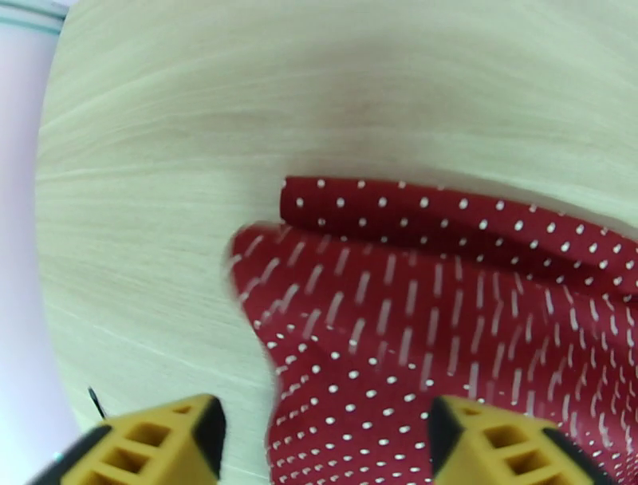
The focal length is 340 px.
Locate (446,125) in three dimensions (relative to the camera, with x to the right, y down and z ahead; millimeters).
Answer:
(57, -58, 140)

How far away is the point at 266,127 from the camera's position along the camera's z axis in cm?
16.2

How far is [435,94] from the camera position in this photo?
0.455 feet

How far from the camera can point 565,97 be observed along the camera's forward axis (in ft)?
0.39

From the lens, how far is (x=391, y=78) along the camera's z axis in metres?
0.14

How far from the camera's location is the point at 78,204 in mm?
212

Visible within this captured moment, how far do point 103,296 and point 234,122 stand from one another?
0.560ft

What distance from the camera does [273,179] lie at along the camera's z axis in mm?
166

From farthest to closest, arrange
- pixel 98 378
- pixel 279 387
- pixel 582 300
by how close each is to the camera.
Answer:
1. pixel 98 378
2. pixel 279 387
3. pixel 582 300

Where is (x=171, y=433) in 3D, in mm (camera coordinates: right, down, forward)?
(-36, 44, 65)

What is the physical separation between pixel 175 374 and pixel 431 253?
18.7 centimetres

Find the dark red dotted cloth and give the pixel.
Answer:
(447, 319)

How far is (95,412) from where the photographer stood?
0.26 meters

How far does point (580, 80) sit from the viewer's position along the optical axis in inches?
4.49

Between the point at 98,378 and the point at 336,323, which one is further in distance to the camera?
the point at 98,378

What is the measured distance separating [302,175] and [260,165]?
24 millimetres

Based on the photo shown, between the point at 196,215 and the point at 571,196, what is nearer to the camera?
the point at 571,196

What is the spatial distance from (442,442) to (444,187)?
10.9 centimetres
